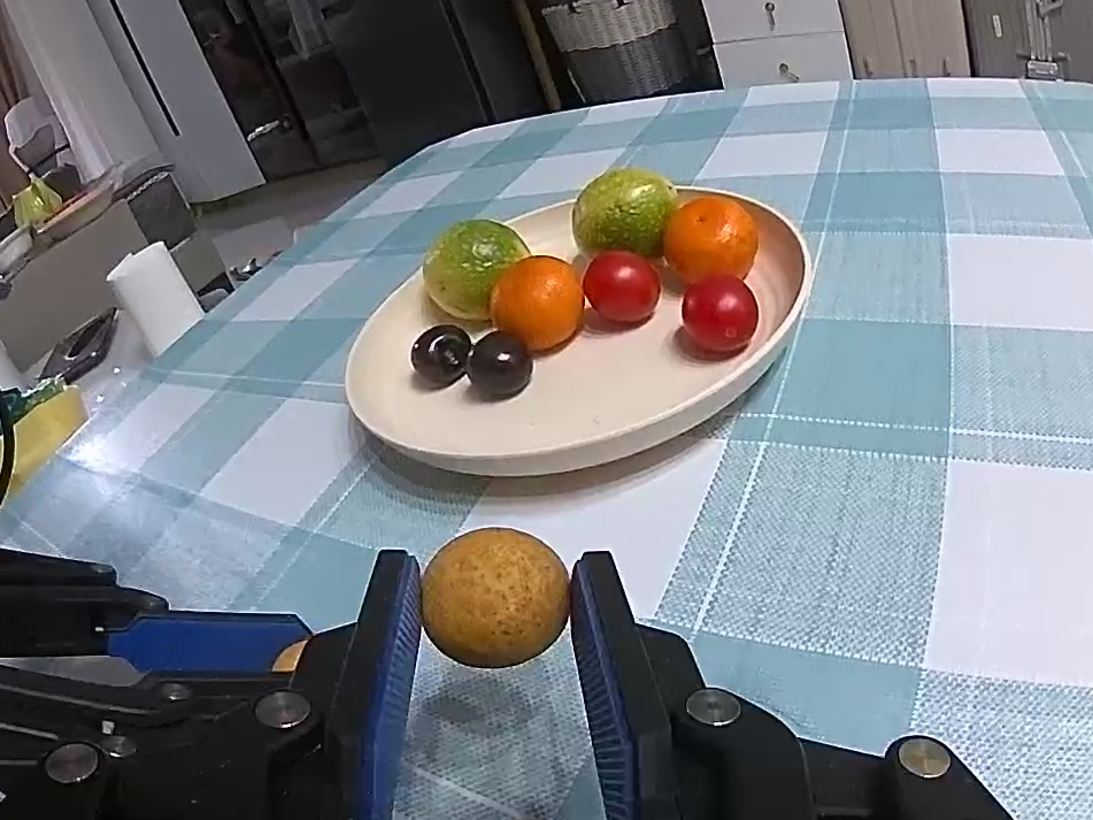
If a box is put right beside the paper towel roll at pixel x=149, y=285 on its right-hand side in the picture, is it horizontally closer to the orange at pixel x=539, y=300 than the paper towel roll is? -> Yes.
With only the camera's flash lighting them and equally reflective surfaces, which should I tell someone will look dimmer, the paper towel roll or the orange at pixel x=539, y=300? -> The paper towel roll.
Which way should the camera turn, right or left, for the paper towel roll to leave the frame before whatever is at the centre of the current view does? -> Right.
Suppose a person claims the paper towel roll is closer to the lens than the orange at pixel x=539, y=300. Is that person wrong or right? -> Wrong.
